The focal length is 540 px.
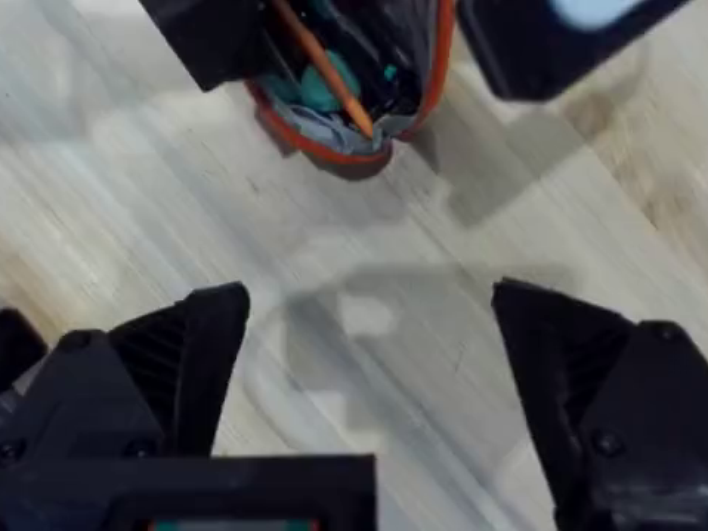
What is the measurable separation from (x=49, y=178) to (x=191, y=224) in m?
0.11

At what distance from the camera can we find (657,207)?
15.59 inches

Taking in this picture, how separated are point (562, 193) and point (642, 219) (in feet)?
0.21

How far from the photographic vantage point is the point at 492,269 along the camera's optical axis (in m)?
0.40

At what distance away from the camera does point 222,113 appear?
0.40m

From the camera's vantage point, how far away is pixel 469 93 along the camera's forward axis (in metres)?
0.40

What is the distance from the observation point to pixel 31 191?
1.338 feet

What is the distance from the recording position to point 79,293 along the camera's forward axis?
1.350 ft

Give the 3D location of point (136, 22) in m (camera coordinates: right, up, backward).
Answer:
(-0.160, 0.179, -0.399)

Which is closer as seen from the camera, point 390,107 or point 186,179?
point 390,107

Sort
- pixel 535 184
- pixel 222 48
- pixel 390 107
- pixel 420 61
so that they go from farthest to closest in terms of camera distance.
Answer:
pixel 535 184
pixel 390 107
pixel 420 61
pixel 222 48

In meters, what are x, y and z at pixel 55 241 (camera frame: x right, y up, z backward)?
(-0.223, 0.018, -0.410)

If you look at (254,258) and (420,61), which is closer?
(420,61)

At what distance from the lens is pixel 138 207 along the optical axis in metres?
0.41

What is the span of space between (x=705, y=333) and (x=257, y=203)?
13.76 inches

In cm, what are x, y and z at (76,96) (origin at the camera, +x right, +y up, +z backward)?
(-20.6, 12.5, -40.3)

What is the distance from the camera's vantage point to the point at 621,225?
39.7 cm

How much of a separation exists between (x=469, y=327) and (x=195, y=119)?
0.840 feet

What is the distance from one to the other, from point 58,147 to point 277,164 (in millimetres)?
163

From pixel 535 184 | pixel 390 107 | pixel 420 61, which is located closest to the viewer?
pixel 420 61

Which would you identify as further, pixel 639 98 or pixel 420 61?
pixel 639 98

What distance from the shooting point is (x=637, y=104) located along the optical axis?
392mm

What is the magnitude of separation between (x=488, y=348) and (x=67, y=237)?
326 millimetres
